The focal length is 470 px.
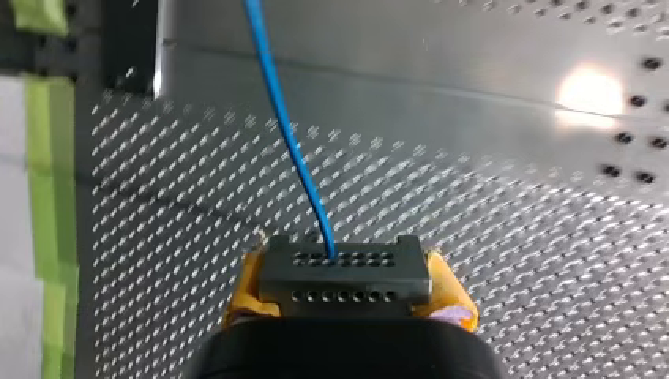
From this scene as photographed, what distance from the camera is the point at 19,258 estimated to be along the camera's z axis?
52.1cm

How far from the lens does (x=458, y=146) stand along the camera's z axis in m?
0.426

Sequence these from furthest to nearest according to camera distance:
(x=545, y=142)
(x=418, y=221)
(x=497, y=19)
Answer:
(x=418, y=221) > (x=545, y=142) > (x=497, y=19)

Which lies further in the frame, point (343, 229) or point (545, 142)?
point (343, 229)

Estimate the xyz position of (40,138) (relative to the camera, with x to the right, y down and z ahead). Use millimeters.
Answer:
(-294, -64, 473)

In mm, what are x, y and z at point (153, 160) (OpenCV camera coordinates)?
(-179, -42, 466)

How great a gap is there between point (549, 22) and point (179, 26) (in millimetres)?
314

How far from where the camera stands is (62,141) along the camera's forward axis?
471mm

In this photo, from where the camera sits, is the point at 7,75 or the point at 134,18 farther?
the point at 7,75

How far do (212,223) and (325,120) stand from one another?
0.516 ft

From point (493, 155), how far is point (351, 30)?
6.53 inches

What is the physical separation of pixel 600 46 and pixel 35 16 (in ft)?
1.619

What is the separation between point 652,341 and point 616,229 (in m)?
0.129

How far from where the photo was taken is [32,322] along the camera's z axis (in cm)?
54.8

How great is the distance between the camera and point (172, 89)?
441mm

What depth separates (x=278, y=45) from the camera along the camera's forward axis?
0.417 meters

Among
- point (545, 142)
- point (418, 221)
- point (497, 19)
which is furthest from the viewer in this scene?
point (418, 221)

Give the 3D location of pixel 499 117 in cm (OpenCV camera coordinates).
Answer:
(14.2, -7.4, 41.4)

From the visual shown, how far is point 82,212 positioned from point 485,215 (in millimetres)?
404

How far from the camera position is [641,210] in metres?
0.425

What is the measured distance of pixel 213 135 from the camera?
451 mm

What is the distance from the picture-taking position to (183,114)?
17.63 inches

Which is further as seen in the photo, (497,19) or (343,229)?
(343,229)
